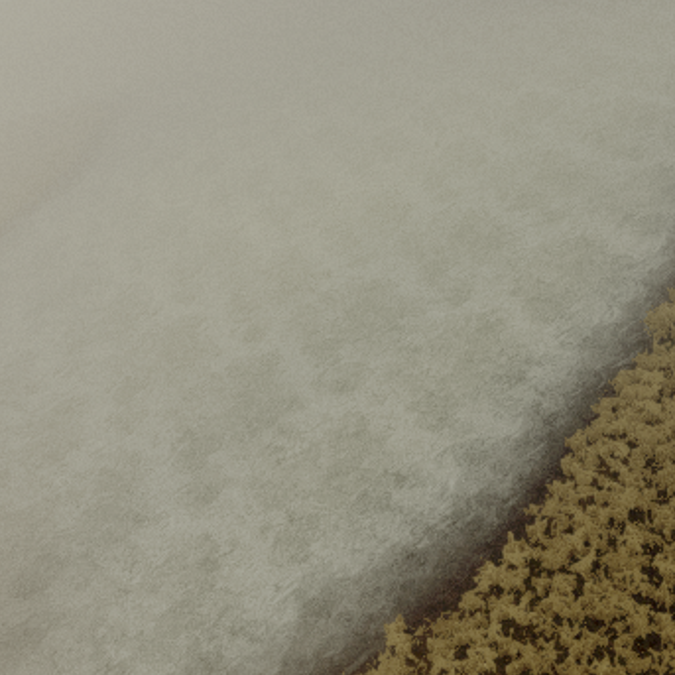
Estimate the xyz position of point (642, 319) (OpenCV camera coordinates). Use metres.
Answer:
(8.40, -0.45, 16.69)

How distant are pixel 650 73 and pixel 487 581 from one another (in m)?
28.3

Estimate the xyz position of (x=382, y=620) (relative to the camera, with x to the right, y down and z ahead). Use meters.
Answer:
(0.93, 5.78, 12.08)

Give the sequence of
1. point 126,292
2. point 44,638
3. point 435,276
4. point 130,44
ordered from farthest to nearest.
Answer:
point 130,44, point 126,292, point 435,276, point 44,638

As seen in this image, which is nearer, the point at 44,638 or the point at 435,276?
the point at 44,638

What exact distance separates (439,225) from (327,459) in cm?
1223

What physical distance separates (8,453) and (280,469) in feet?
33.3

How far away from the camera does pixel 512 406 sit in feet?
52.0

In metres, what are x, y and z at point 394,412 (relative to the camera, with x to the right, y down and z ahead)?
(1.64, 2.15, 17.31)

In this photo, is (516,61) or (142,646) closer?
(142,646)

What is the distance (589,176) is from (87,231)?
1007 inches

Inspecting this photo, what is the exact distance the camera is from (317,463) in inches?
655

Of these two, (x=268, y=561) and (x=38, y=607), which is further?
(x=38, y=607)

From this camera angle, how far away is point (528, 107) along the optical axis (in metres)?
32.1

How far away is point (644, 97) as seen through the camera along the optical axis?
28.6m

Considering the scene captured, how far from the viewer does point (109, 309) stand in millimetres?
27882

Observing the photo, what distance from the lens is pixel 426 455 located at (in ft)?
51.1

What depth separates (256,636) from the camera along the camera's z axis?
42.3 ft

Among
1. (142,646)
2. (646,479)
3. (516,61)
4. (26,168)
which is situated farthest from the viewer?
(26,168)

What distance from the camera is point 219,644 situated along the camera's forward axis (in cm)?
1307

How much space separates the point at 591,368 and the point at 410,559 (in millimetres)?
7048
